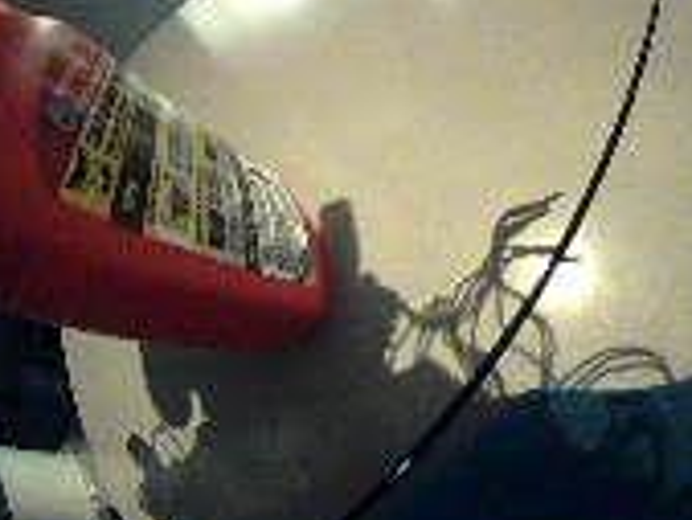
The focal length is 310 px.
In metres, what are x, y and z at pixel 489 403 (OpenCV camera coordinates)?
(0.053, 0.057, 0.105)

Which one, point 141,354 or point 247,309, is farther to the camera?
point 141,354

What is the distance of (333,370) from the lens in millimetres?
133

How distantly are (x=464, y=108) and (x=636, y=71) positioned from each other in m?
0.114

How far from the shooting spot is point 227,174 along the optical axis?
9.8cm

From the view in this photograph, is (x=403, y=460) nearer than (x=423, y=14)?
Yes

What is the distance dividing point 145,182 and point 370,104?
5.68 inches

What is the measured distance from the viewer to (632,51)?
10.3 cm

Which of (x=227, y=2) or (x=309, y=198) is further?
(x=227, y=2)

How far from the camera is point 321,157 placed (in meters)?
0.173

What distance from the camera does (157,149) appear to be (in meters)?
0.072

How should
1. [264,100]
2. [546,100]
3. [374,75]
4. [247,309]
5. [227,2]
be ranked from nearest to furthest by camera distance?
[247,309]
[546,100]
[374,75]
[264,100]
[227,2]

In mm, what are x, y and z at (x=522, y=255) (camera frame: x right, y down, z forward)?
(71, 0, 111)

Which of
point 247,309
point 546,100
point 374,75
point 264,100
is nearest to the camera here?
point 247,309

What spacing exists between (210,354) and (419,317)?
0.386 ft

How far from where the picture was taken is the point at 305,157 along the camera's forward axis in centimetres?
17.9

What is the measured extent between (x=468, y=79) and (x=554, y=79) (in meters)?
0.050

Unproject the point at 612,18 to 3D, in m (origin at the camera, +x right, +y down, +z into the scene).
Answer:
(0.175, -0.156, 0.112)

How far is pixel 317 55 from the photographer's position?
8.39 inches

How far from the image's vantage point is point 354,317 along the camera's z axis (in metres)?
0.136

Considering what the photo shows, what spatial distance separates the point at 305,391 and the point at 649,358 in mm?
144

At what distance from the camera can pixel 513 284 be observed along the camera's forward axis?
4.33 inches

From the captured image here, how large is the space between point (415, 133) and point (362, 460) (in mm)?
158
